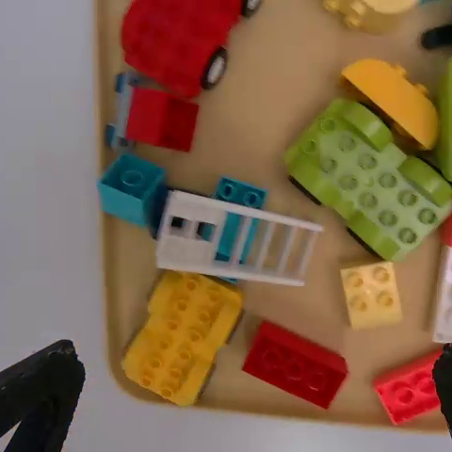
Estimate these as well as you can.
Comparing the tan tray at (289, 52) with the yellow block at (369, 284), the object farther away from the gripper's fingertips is the tan tray.
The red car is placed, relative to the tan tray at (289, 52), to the left in this shot.
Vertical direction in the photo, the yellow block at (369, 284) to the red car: up.
